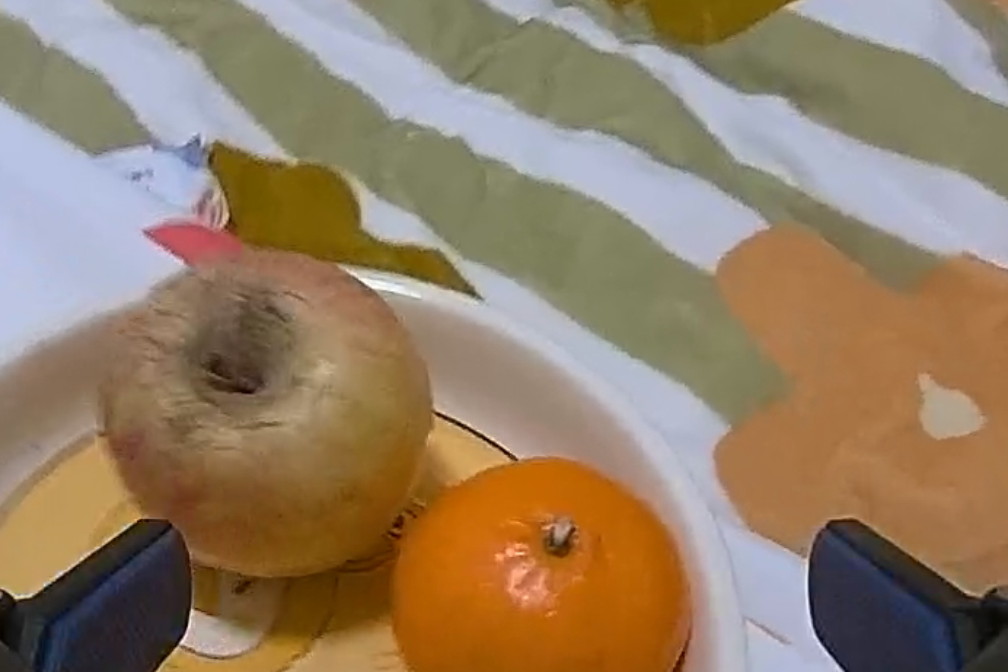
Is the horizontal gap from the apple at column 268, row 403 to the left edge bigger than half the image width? No.
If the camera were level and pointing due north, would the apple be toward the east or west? West.
